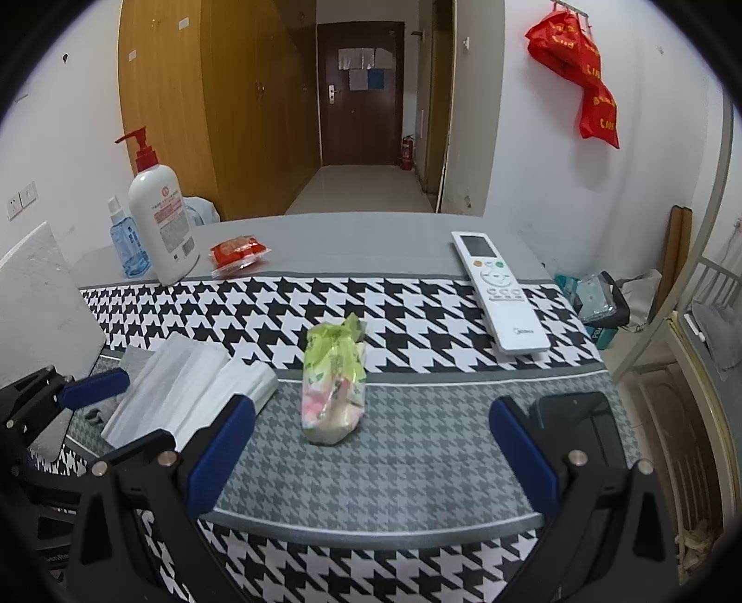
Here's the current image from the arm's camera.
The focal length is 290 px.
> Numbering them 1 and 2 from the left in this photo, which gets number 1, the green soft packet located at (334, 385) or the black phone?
the green soft packet
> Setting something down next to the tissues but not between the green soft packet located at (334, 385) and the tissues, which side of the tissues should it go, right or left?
left
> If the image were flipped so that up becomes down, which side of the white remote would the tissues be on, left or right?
left
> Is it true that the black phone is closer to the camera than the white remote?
yes
